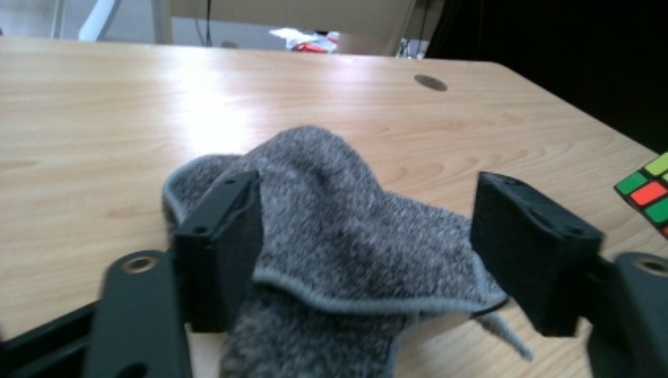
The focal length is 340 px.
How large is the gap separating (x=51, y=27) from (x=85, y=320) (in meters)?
2.273

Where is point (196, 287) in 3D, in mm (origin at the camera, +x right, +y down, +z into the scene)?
(-29, 21, 73)

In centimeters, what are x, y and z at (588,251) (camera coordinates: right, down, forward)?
(5.1, 1.2, 6.7)

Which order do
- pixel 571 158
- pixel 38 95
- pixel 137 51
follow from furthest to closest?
1. pixel 571 158
2. pixel 137 51
3. pixel 38 95

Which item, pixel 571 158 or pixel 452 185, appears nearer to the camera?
pixel 452 185

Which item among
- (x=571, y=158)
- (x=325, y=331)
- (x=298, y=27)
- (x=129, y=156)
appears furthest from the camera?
(x=298, y=27)

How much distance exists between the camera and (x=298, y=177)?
168mm

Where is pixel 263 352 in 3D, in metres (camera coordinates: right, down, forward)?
(-0.025, 0.059, 0.124)

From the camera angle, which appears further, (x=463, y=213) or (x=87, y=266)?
(x=463, y=213)

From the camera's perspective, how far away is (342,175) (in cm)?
16.1

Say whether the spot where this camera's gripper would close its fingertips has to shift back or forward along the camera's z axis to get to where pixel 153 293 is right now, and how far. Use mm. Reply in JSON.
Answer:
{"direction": "back", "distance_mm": 52}

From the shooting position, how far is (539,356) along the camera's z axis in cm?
18.3

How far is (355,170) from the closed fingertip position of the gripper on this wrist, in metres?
0.056

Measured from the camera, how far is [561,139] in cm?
42.5

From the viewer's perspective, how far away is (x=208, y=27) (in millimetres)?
1359

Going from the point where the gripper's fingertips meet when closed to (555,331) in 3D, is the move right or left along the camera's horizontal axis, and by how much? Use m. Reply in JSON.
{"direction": "right", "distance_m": 0.039}

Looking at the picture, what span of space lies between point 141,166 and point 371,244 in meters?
0.168

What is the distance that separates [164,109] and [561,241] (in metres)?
0.285

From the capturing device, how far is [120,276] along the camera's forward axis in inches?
2.53

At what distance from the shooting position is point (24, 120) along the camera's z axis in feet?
0.745

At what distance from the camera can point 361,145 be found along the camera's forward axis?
30.4cm

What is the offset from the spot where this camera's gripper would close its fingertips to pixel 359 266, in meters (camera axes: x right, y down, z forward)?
(0.001, 0.029, 0.025)

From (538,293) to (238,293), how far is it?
6.9cm

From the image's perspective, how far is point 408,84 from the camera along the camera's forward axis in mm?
446

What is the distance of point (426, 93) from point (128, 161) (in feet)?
1.132

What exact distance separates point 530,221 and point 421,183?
0.205 metres

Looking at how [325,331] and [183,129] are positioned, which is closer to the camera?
[325,331]
